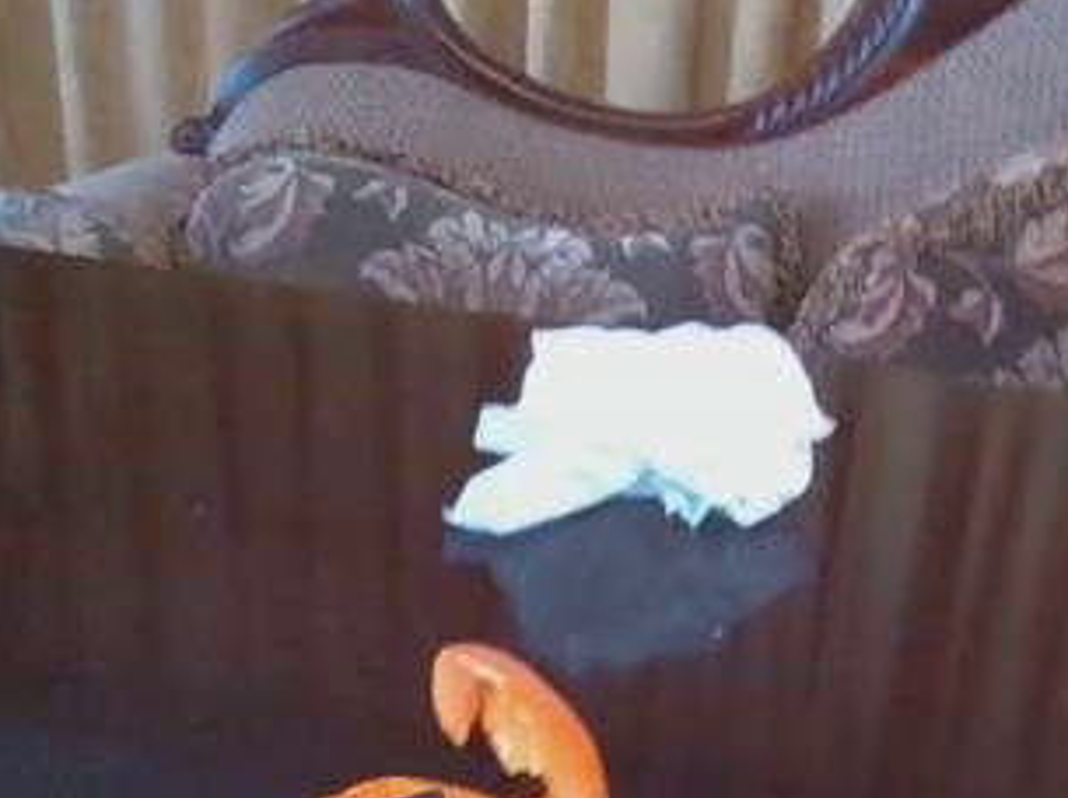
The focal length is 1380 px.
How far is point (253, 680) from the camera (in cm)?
32.5
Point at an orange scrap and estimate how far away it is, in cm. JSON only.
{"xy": [562, 782], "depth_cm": 28.0}
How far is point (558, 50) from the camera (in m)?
2.239
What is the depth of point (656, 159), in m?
1.696
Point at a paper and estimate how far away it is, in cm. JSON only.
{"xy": [646, 428], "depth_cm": 40.5}
